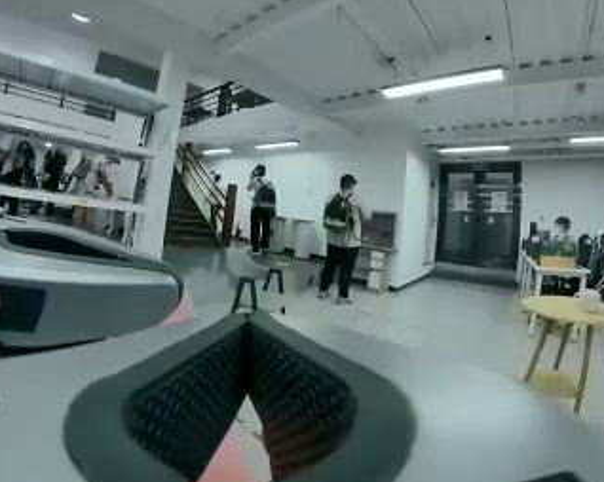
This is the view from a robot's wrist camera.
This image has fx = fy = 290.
| camera range to the surface at (428,40) (m) | 2.34 |
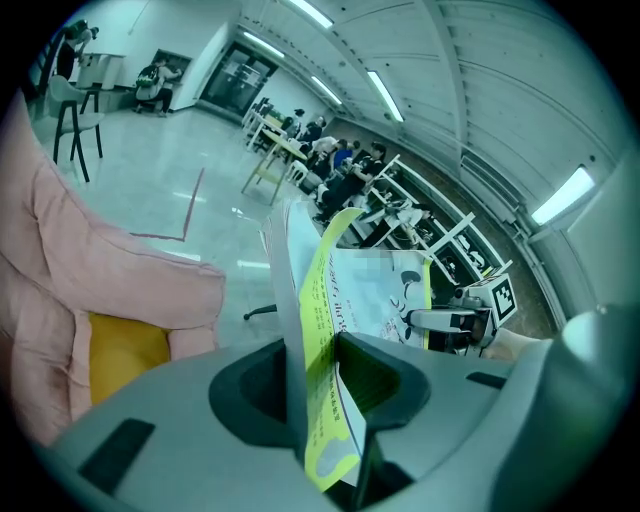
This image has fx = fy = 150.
| camera range to the surface at (216,193) (m) | 1.31 |
